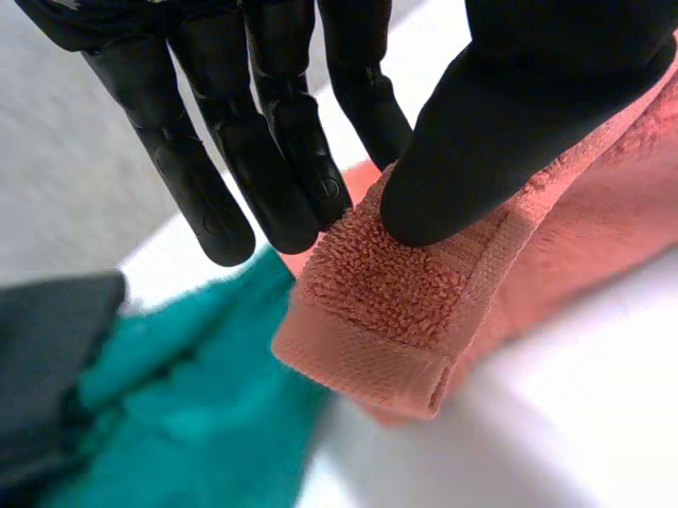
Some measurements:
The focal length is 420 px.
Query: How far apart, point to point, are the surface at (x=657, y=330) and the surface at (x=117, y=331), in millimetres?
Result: about 390 millimetres
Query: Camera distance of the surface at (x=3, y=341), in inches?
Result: about 12.3 inches
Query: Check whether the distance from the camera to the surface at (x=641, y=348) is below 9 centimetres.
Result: no
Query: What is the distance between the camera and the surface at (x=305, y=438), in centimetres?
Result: about 23.2 centimetres
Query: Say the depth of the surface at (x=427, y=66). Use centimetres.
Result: about 51.3 centimetres
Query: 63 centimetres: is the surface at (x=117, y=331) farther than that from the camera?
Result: no
